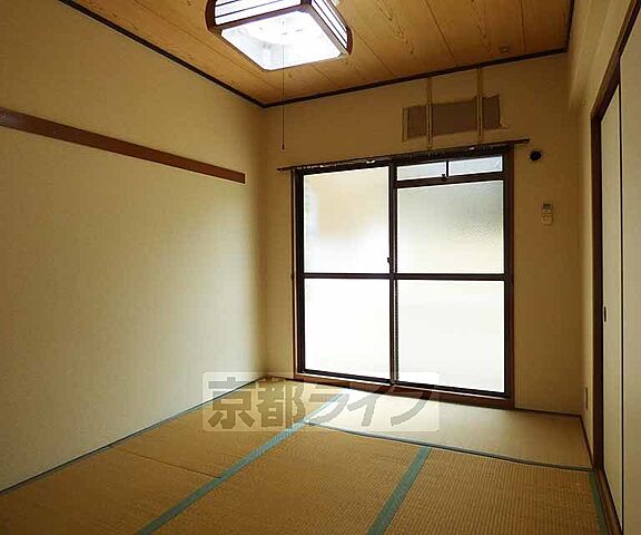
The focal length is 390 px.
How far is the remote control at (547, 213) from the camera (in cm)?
272.0
